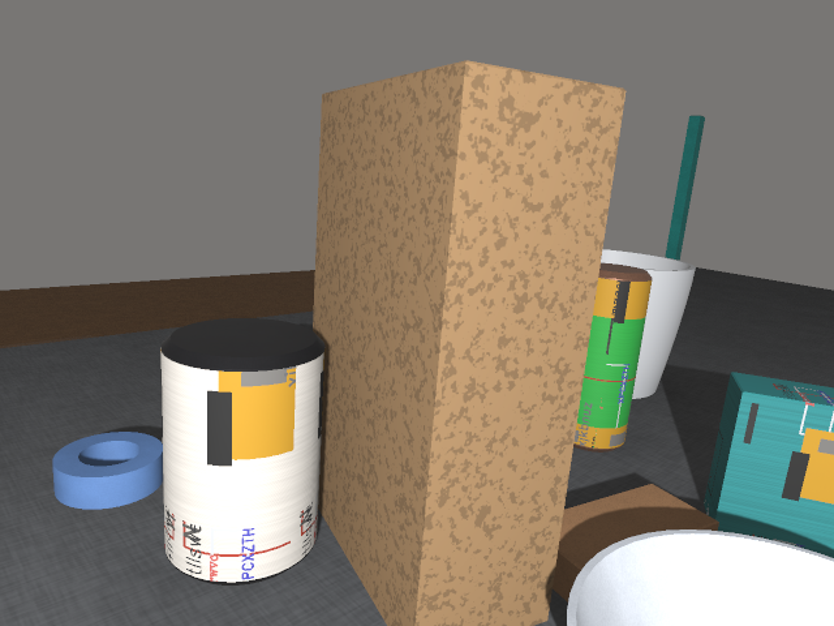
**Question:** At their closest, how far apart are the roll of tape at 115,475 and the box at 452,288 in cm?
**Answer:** 8.5

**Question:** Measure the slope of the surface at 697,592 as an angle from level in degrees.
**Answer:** 46

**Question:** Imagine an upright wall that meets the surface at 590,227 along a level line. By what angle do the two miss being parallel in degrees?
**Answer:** 0

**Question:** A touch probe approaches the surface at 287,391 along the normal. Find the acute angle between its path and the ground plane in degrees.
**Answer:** 0

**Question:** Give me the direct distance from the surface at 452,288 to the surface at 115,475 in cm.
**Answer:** 23.4

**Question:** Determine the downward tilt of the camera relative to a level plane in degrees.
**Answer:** 13

